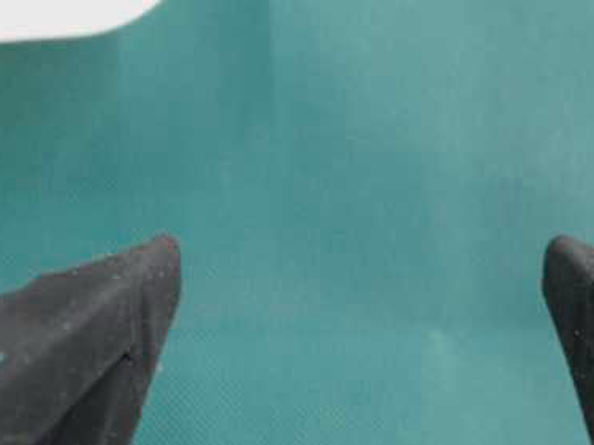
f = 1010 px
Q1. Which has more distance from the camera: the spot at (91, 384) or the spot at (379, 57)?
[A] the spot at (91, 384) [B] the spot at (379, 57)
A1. B

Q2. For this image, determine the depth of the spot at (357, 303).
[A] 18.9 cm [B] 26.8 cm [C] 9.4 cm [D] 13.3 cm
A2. B

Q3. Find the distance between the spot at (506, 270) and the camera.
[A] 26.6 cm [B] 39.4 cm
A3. A

